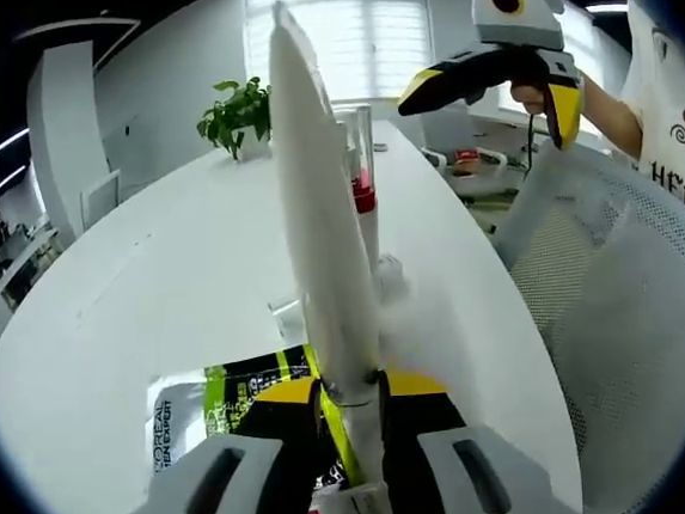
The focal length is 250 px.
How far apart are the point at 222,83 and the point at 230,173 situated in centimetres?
43.5

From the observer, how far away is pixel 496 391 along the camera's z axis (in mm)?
137

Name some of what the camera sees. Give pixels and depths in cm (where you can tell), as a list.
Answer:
- white table (160,268): 30.6 cm
- tall white tube (322,209)
- white mesh chair (603,293)
- potted plant (238,114): 71.9 cm

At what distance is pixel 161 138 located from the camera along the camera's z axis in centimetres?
209.6

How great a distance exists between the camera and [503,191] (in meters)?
1.51

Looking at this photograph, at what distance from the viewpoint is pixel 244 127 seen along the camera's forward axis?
76.5cm

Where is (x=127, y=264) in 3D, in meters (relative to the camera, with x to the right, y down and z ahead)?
(-0.380, 0.014, 0.326)

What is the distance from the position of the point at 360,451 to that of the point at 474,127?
223.2 centimetres

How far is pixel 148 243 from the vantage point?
0.38 meters

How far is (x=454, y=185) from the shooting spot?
4.852ft

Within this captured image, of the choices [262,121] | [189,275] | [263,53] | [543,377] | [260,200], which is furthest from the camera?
[263,53]

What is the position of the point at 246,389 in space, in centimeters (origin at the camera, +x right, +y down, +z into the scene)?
(-7.1, 9.7, 15.8)

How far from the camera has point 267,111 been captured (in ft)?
2.53

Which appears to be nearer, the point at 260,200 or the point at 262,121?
the point at 260,200

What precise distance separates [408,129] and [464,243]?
2.22 metres

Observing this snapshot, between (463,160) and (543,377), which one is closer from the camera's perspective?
(543,377)

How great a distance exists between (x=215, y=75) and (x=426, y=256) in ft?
8.99

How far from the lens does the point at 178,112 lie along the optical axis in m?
1.98
